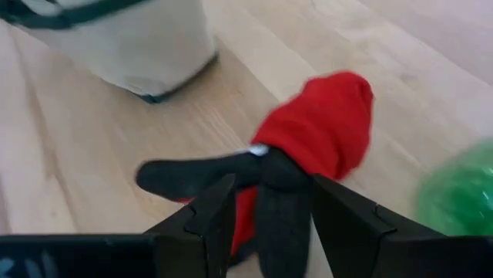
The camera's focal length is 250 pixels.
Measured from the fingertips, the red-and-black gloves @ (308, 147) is 38 mm away.
